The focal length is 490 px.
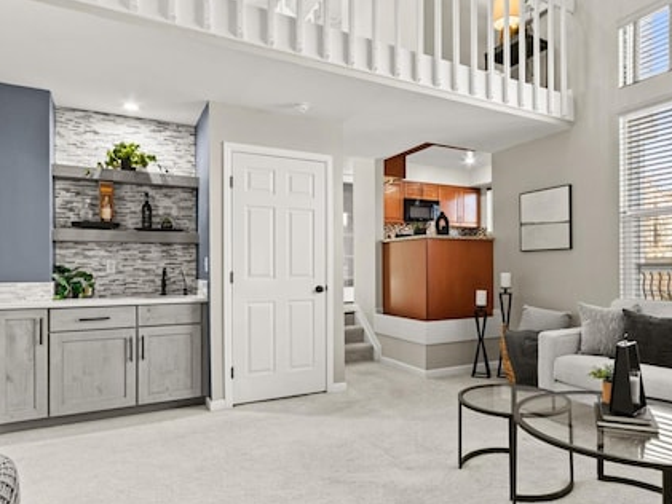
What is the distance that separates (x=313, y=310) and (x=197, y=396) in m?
1.21

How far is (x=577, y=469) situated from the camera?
8.33ft

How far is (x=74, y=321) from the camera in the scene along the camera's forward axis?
3808 millimetres

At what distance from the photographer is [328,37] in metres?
3.44

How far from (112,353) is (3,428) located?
0.83m

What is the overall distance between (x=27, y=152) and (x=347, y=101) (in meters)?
2.46

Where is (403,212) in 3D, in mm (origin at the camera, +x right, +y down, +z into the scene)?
(1078, -604, 7734)

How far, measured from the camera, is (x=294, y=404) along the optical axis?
4.14 m

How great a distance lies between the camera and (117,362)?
3927 mm

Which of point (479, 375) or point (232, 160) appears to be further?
point (479, 375)

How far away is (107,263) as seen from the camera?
4.51 m

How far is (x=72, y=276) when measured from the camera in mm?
4231

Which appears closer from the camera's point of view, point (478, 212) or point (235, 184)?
point (235, 184)

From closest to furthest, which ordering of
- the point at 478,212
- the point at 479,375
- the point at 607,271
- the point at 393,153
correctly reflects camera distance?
the point at 607,271, the point at 479,375, the point at 393,153, the point at 478,212

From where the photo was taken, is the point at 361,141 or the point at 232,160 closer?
the point at 232,160

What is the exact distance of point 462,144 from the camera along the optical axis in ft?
17.6

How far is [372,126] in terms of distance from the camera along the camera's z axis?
4786 millimetres

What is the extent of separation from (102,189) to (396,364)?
3.42 m

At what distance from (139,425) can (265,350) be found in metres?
1.10

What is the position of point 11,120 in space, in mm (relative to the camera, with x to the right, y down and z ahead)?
(-2386, -967, 3970)

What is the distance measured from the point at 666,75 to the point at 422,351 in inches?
130

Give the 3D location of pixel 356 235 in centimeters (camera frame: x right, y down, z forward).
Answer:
(30, -21, 664)

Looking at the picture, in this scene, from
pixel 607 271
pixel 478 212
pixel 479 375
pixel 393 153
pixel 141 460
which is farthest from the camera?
pixel 478 212
